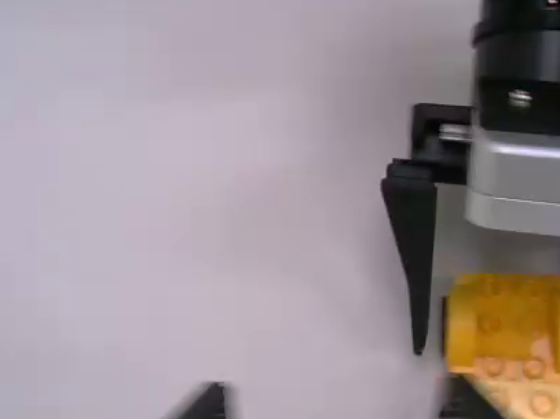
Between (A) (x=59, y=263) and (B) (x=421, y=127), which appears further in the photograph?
(A) (x=59, y=263)

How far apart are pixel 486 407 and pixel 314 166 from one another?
0.734 ft

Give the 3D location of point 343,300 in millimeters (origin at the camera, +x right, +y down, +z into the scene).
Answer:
(32, 45, 264)

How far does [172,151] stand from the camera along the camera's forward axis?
13.10 inches

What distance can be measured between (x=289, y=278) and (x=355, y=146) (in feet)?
0.272

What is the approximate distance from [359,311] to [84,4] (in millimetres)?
314

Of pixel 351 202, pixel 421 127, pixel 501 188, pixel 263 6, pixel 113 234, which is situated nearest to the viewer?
pixel 501 188

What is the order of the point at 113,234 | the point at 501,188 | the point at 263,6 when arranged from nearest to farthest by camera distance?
the point at 501,188, the point at 113,234, the point at 263,6

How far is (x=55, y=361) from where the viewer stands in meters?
0.295

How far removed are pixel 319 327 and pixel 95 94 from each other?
0.736ft

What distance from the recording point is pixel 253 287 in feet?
0.920

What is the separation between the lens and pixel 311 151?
30.5 cm

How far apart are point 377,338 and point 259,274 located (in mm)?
71

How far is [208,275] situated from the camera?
29.1cm

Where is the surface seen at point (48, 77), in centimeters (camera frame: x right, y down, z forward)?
(-16.0, -9.2, 39.1)

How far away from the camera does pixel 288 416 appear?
0.249m

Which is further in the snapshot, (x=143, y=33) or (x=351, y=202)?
(x=143, y=33)

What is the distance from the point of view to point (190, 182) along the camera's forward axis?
0.320 metres

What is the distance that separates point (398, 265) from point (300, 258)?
2.00 inches

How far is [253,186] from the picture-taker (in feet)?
1.006

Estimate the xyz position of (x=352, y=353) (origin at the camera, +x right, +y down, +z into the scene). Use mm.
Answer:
(35, 68, 252)

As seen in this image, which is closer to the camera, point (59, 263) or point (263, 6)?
point (59, 263)

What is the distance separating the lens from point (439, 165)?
0.199m
